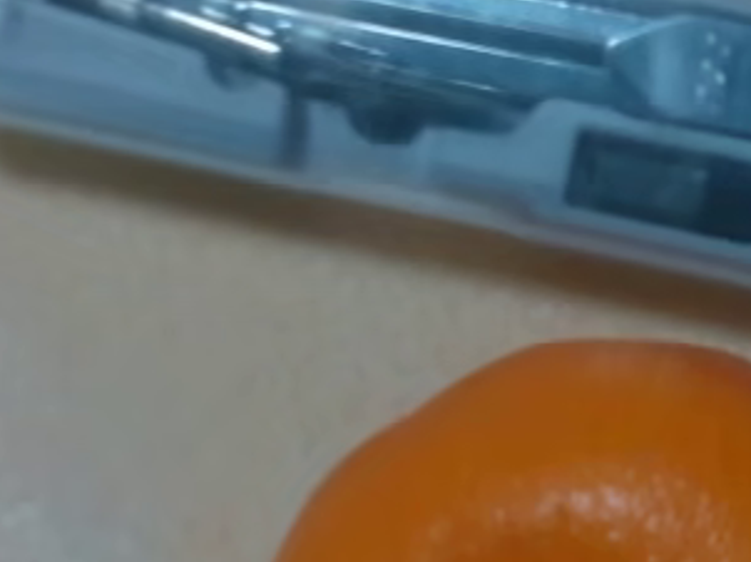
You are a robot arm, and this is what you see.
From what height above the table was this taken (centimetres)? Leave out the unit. 19
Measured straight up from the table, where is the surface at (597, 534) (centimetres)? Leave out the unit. 6
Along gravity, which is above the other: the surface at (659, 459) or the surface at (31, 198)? surface at (659, 459)
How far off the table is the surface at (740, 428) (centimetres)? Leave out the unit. 5
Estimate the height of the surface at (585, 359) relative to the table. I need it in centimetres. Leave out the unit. 4
